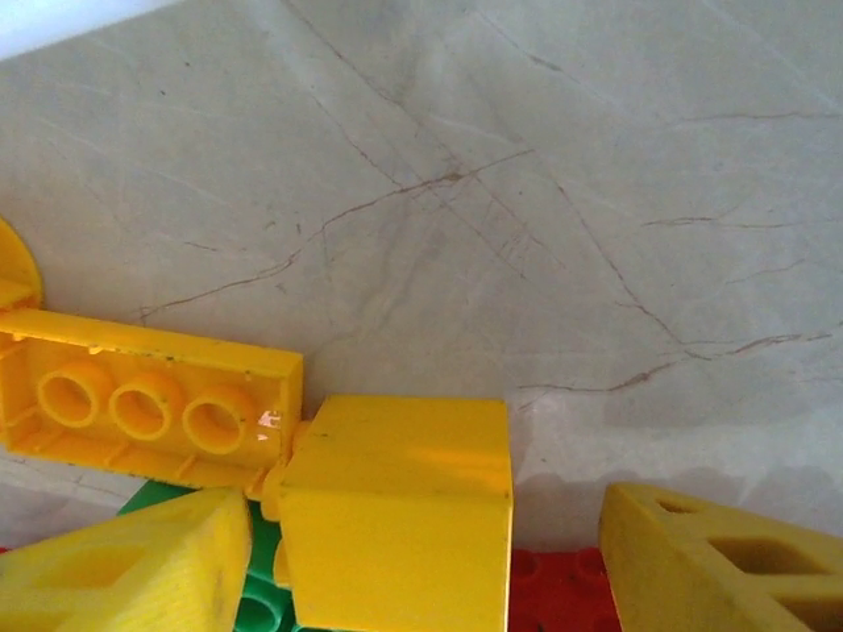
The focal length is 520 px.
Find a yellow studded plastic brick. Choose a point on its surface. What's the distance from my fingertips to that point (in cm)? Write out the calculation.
Where the fingertips would meet: pixel (423, 512), depth ≈ 9.3 cm
Yellow studded plastic brick: pixel (395, 514), depth ≈ 8.2 cm
Forward = object depth - fingertip depth = 8.2 - 9.3 = -1.1 cm
Right of the fingertips ≈ -0.5 cm
Down from the fingertips ≈ -0.4 cm
Total distance = √(forward² + right² + down²) = √((-1.1)² + (-0.5)² + (-0.4)²) = 1.3 cm
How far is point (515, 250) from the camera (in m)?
0.10
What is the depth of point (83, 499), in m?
0.13
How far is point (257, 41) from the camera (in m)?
0.09
